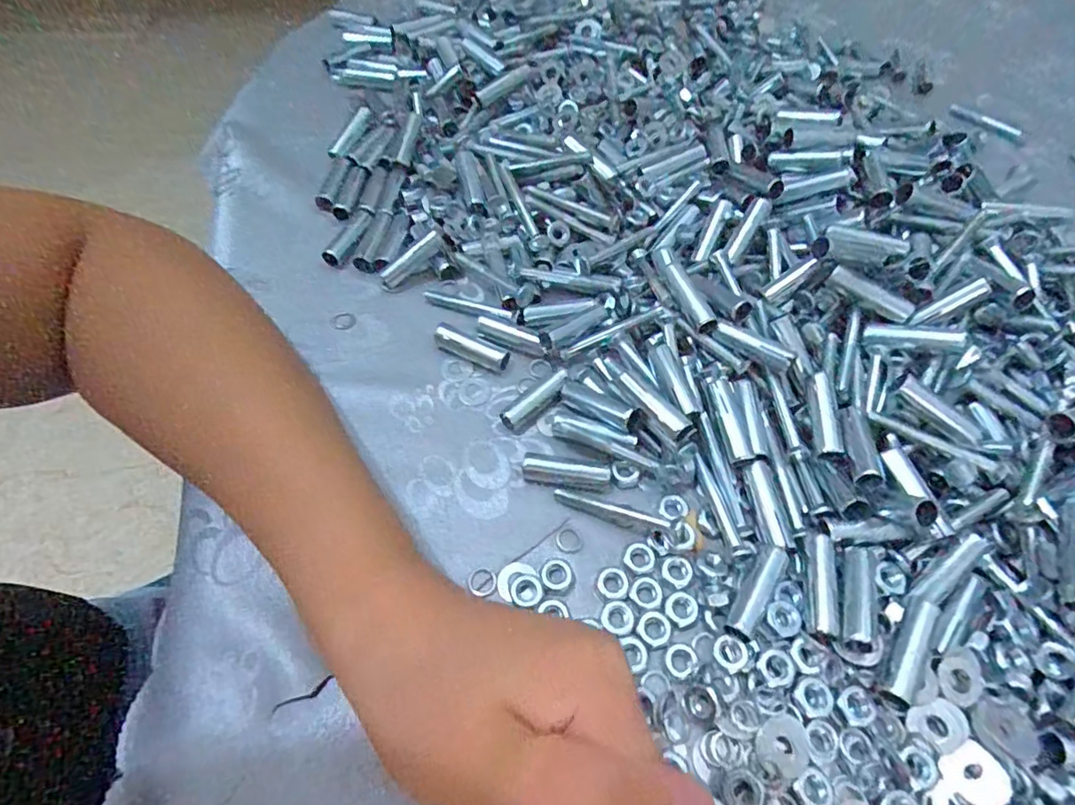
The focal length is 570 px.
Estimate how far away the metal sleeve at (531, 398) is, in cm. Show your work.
Edge pixels: (505, 427), (567, 373)
Real span ≈ 3.9 cm
Apparent span = √((567 − 505)² + (427 − 373)²) = 82 px
Distance from the camera = focal length × real span ÷ apparent span = 570 × 3.9 ÷ 82 = 27.1 cm
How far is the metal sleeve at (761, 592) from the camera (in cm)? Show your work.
Edge pixels: (779, 547), (733, 633)
Real span ≈ 3.8 cm
Apparent span = √((779 − 733)² + (633 − 547)²) = 98 px
Distance from the camera = focal length × real span ÷ apparent span = 570 × 3.8 ÷ 98 = 22.1 cm
